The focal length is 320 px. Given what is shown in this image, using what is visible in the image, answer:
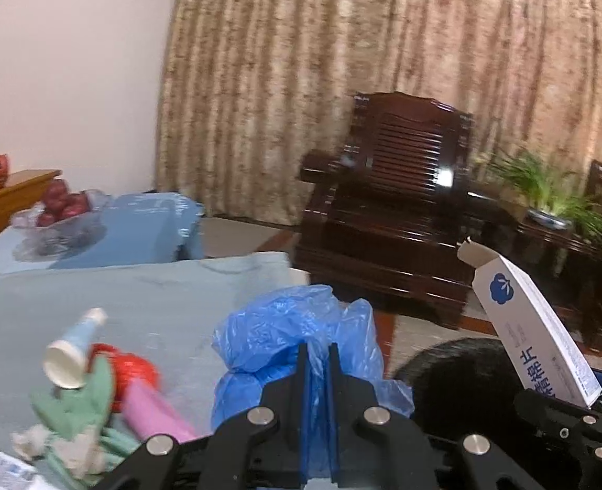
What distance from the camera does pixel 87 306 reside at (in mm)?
401

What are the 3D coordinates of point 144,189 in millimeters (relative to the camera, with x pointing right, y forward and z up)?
(-1275, 2397, 477)

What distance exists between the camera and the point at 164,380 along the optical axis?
11.99 inches

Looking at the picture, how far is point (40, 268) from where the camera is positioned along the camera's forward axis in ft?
1.611

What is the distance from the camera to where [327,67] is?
1.878 metres

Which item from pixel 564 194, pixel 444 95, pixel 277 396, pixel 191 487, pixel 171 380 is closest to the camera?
pixel 191 487

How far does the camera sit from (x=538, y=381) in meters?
0.119

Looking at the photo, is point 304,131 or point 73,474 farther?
point 304,131

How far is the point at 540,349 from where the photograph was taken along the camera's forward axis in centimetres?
12.2

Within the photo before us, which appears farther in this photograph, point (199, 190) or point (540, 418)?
point (199, 190)

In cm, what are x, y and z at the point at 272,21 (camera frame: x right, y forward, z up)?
(-21.7, 187.1, 158.4)

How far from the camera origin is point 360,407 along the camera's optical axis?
81 mm

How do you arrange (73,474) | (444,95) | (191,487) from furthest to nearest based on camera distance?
(444,95), (73,474), (191,487)

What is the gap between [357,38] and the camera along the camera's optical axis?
1.732m

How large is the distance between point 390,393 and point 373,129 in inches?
72.89

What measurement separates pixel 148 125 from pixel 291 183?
4.164 ft

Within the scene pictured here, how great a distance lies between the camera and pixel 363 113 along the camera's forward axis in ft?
5.726

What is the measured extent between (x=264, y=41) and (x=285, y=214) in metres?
1.288

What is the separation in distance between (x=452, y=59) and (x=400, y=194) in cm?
97.3

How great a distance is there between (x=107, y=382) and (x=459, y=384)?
1.325 ft

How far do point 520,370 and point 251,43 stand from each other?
241.6cm

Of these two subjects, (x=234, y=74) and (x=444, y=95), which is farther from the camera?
(x=234, y=74)

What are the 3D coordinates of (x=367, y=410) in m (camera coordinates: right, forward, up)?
(0.017, 0.075, -0.043)
